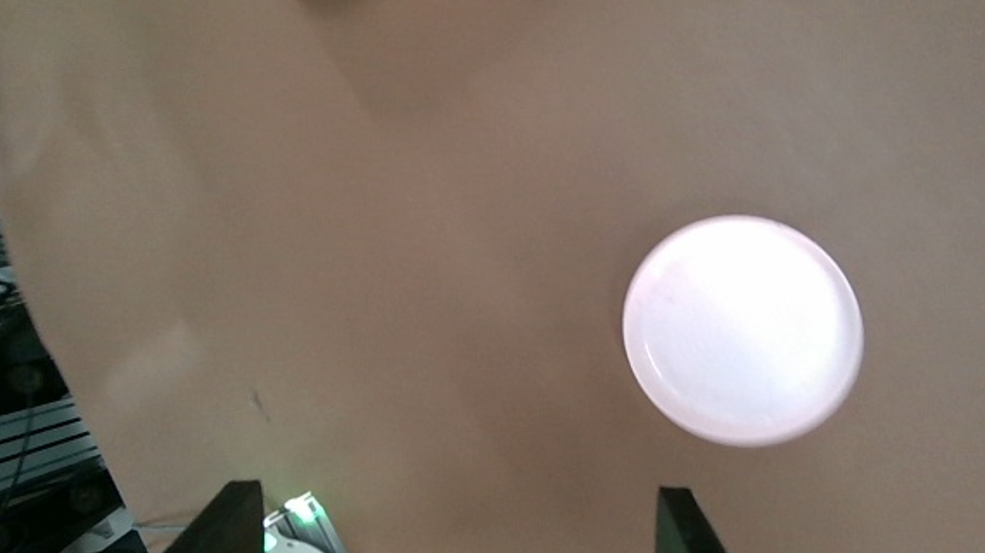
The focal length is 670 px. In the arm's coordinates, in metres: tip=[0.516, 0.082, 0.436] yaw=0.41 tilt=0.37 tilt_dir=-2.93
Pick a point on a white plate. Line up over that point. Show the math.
White plate: at (742, 325)
Spot straight below the gripper: (674, 303)
Offset right in the picture ≈ 0.055 m
Offset up in the picture ≈ -0.017 m
Picture right, in the arm's axes = (cos(yaw), sin(yaw)) = (cos(0.41), sin(0.41)) = (0.917, 0.399)
Picture up, in the arm's axes = (-sin(yaw), cos(yaw)) = (-0.399, 0.917)
Move = offset right × picture right + offset up × picture up = 0.055 × (0.917, 0.399) + (-0.017) × (-0.399, 0.917) = (0.057, 0.006) m
New position = tip + move = (0.516, 0.082) + (0.057, 0.006) = (0.573, 0.088) m
Distance to move = √(0.057² + 0.006²) = 0.057 m
Lined up before the move (within 0.02 m)? 0.057 ≥ 0.02, so no
